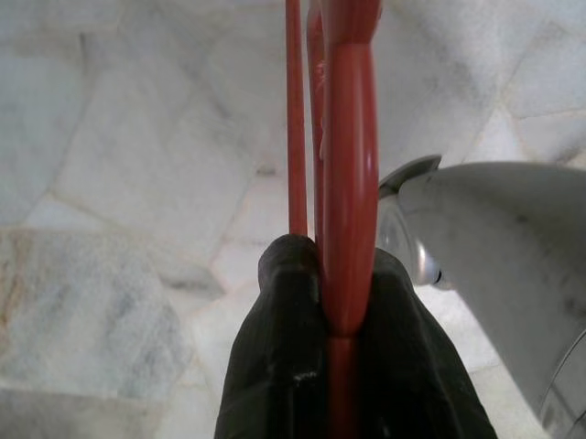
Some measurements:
Is the point at [73, 43] farther from the camera than the point at [24, 369]? Write 1 for yes and 0 for no.
Answer: 0
What's the distance to the point at [442, 214] from the camera position? Round it. Tell me briefly.
Answer: Depth: 22 cm.
Along the viewing direction, how far away is the point at [166, 300]? Round it. Answer in a sentence.
Answer: It's 70 cm away.
Need depth of the point at [80, 274] from the camera. Round it. Tell me briefly.
Answer: Close to 70 cm.
From this vantage point, how far off is the point at [398, 310]? Round it. Tell me briefly.
Answer: About 6 cm.
Is the point at [168, 63] more distant from the camera than 40 cm? Write 1 for yes and 0 for no.
Answer: 1
Checking: how far is the point at [398, 310] from the point at [73, 43]? Round it. Tell me briefly.
Answer: Roughly 77 cm.
